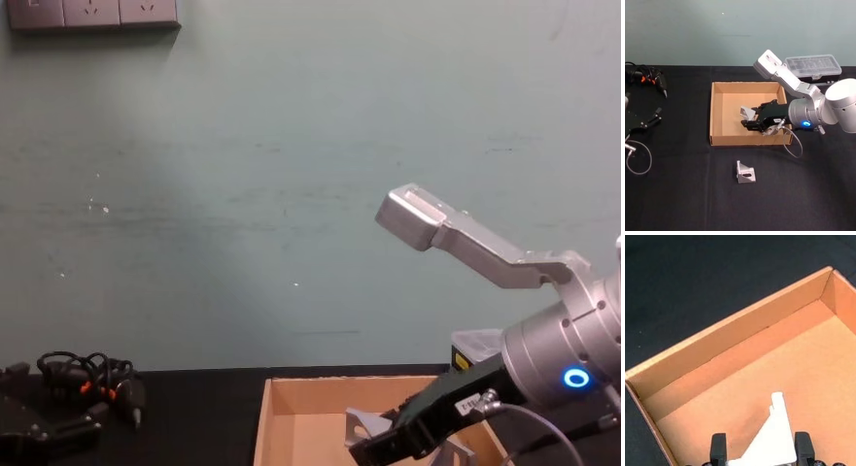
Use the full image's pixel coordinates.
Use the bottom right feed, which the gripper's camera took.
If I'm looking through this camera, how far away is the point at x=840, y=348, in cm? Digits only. 27.5
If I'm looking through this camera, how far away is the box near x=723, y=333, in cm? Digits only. 24.0
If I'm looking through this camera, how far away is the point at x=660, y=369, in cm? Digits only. 22.1
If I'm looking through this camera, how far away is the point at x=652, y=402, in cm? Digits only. 23.5
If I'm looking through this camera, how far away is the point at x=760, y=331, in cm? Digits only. 27.6
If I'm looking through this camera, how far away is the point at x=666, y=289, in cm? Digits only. 29.4
